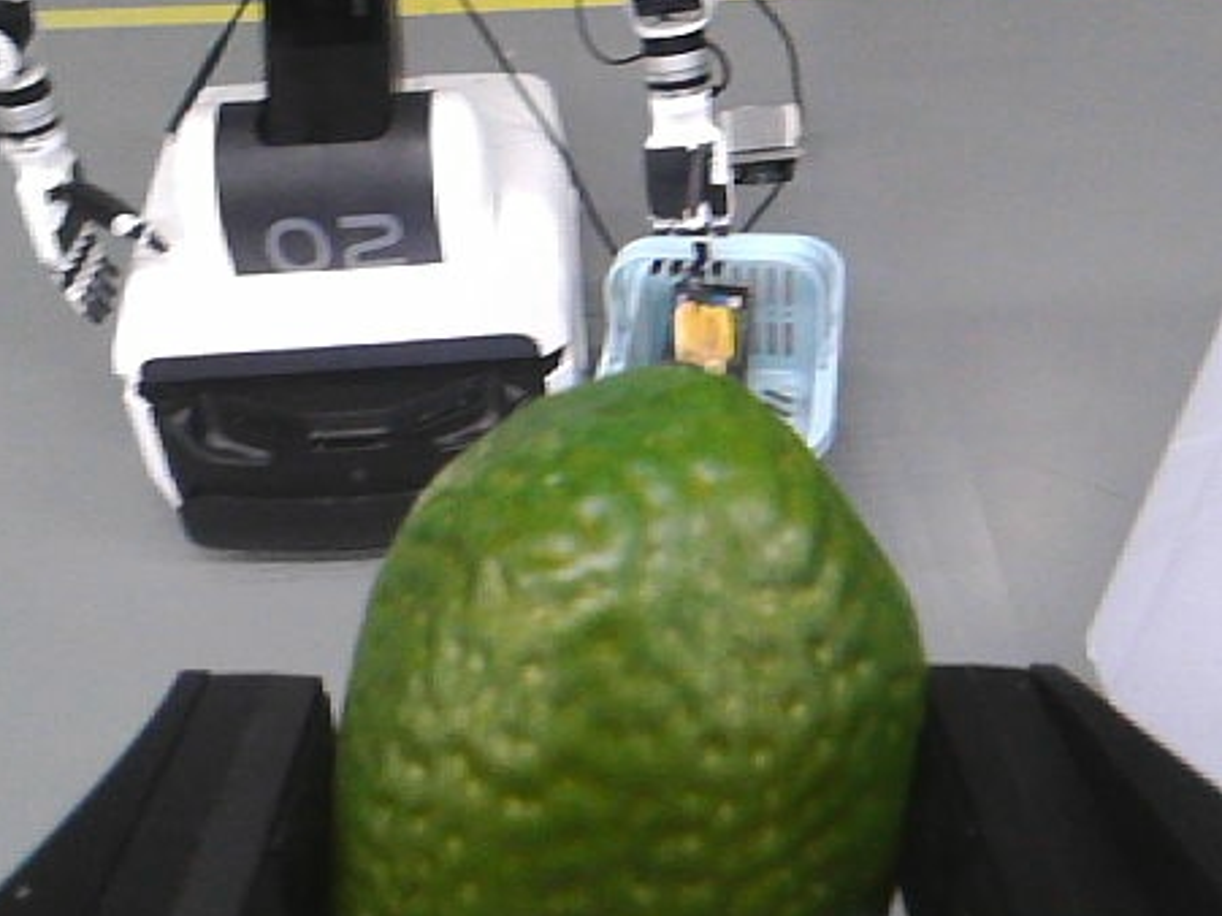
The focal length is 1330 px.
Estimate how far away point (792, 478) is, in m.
0.112
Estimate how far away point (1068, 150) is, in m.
1.952
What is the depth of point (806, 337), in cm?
136.1
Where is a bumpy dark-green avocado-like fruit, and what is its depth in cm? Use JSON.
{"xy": [627, 738], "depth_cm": 9.9}
